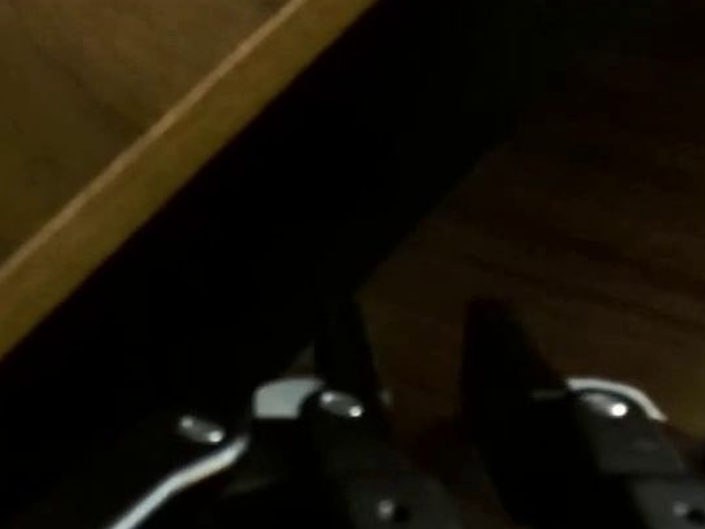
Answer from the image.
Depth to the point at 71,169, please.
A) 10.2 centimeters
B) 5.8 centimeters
A

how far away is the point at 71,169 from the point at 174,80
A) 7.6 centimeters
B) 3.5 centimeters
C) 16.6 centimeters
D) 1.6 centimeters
D

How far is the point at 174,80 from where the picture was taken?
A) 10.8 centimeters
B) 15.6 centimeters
A

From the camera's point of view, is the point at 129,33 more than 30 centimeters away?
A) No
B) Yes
A

